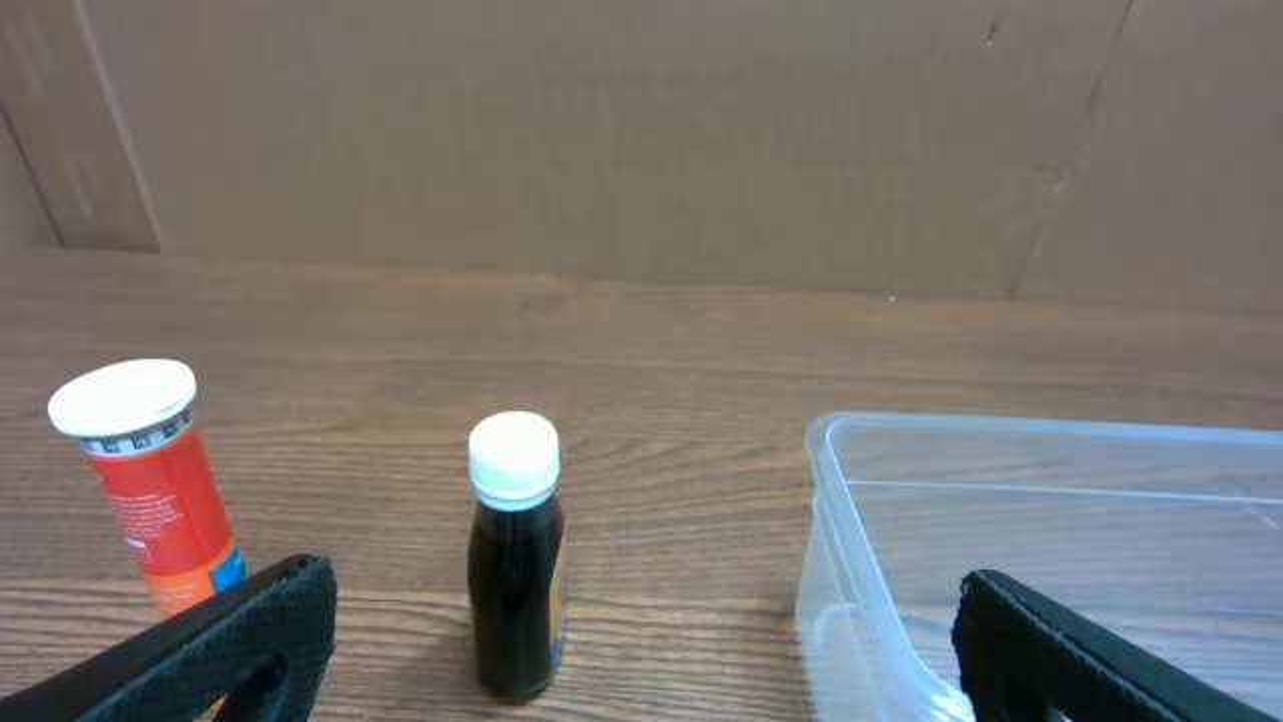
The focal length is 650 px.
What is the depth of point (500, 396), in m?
0.434
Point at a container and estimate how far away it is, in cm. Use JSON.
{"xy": [1125, 512], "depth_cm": 28.0}
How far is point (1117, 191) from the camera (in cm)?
57.3
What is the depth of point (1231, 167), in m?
0.562
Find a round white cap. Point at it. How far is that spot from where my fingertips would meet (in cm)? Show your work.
Where the fingertips would meet: at (638, 593), depth ≈ 9.5 cm
Round white cap: at (514, 450), depth ≈ 21.0 cm
Forward = object depth - fingertip depth = 21.0 - 9.5 = 11.5 cm
Right of the fingertips ≈ -4.1 cm
Down from the fingertips ≈ -0.6 cm
Total distance = sqrt(forward^2 + right^2 + down^2) = sqrt(11.5^2 + (-4.1)^2 + (-0.6)^2) = 12.2 cm
